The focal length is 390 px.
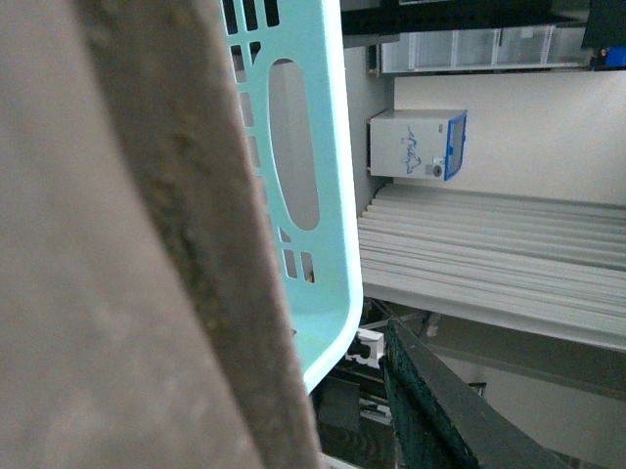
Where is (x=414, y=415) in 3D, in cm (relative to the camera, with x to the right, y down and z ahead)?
(2.1, 3.6, 7.9)

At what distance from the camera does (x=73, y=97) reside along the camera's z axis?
6.1cm

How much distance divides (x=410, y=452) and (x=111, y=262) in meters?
0.069

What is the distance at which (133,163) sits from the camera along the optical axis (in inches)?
2.70

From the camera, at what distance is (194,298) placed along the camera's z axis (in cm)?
7.2

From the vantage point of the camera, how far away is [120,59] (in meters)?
0.065

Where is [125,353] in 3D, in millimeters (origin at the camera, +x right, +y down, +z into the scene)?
(-29, 18, 61)

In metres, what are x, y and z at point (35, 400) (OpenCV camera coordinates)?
(-0.035, 0.020, 0.049)

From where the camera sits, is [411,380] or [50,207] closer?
[50,207]

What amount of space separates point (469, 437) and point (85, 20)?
90mm

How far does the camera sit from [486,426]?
0.064 m

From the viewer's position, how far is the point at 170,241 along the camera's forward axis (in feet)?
0.232

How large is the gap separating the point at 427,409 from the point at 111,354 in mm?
56

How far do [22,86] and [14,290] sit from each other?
3.4 centimetres

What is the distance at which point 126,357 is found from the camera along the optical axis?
61 millimetres

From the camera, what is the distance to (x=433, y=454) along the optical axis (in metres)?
0.072

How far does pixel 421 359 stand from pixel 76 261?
6.6 cm

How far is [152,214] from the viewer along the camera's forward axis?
70 mm
